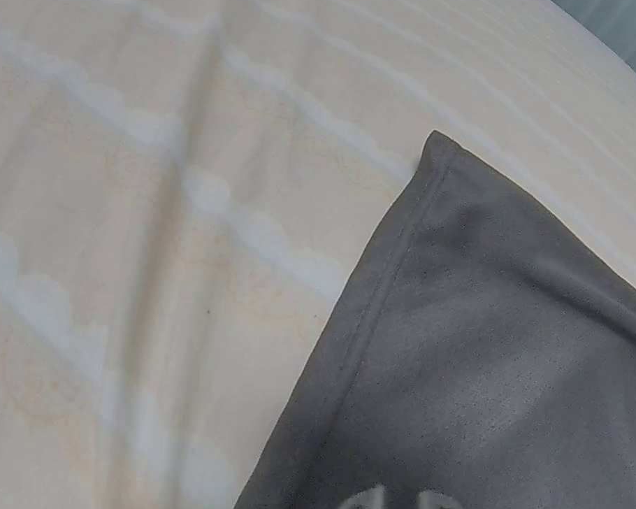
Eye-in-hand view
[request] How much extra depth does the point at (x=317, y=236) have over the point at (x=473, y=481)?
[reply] 4.5 cm
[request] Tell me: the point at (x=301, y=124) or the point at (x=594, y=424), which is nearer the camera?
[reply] the point at (x=594, y=424)
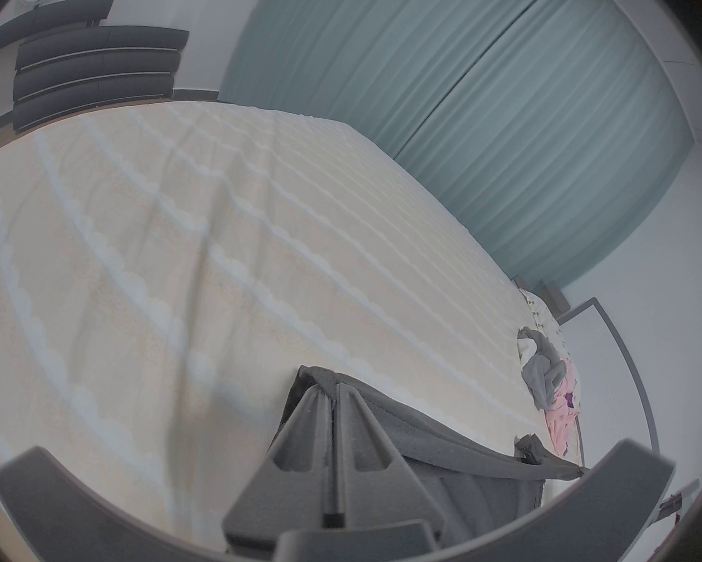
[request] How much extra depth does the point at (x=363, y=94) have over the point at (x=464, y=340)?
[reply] 79.4 cm
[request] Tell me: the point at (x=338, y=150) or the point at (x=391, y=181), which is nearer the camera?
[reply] the point at (x=338, y=150)
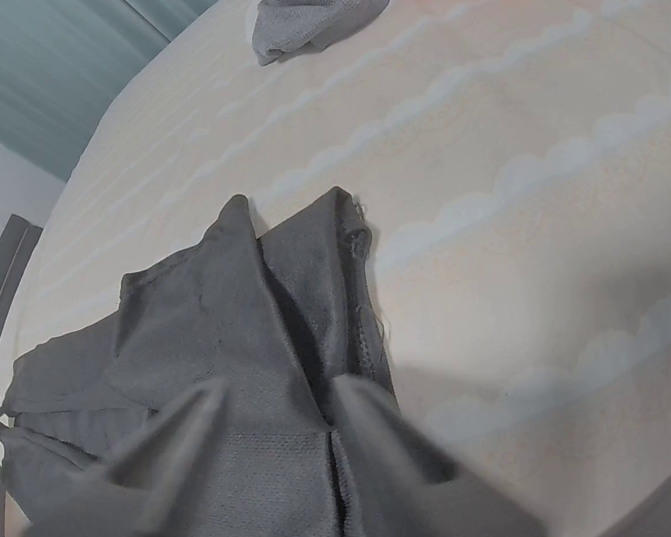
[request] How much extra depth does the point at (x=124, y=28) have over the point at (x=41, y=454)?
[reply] 74.8 cm
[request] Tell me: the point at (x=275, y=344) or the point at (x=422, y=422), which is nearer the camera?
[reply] the point at (x=422, y=422)
